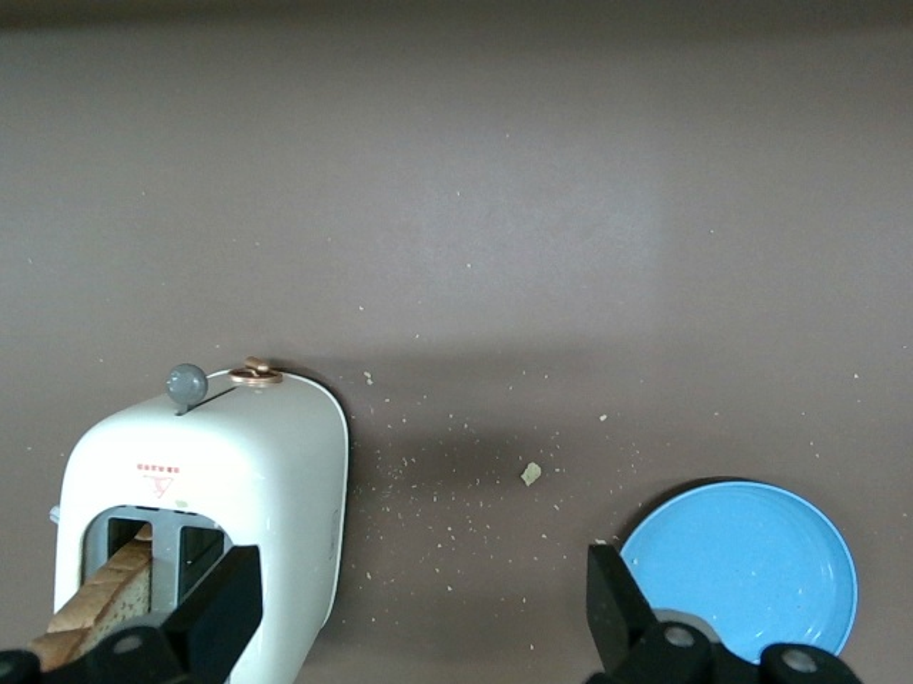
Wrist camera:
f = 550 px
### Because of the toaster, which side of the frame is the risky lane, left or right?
Left.

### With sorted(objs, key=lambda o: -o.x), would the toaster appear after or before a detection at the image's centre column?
After.

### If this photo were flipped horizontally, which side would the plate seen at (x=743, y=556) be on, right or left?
Left.

